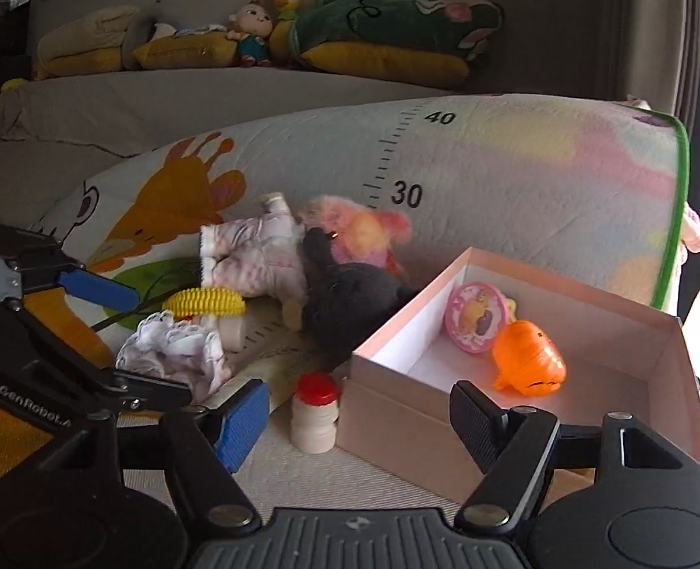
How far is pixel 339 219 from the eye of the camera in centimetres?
35.9

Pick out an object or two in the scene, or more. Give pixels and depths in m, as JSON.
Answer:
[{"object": "pink box", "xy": [418, 424], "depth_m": 0.202}]

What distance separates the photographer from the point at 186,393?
209 millimetres

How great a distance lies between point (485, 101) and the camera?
44.1 cm

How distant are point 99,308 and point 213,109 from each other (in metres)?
1.024

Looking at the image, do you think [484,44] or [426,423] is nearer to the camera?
[426,423]

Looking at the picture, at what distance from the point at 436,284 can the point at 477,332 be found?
0.060 m

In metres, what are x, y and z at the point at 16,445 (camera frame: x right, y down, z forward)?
(-0.201, 0.097, 0.191)

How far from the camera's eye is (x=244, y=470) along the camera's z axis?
0.217 metres

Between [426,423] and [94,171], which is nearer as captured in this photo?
[426,423]

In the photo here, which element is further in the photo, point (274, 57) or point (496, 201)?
point (274, 57)

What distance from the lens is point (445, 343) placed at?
344 mm

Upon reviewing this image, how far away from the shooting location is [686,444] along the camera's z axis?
182mm

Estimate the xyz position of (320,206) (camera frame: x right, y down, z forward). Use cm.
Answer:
(-2.5, -6.7, 36.9)

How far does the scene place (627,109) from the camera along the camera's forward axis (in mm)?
408

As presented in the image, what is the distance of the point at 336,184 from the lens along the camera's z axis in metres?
0.453

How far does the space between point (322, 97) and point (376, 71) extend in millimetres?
161

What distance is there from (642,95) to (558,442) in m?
0.711
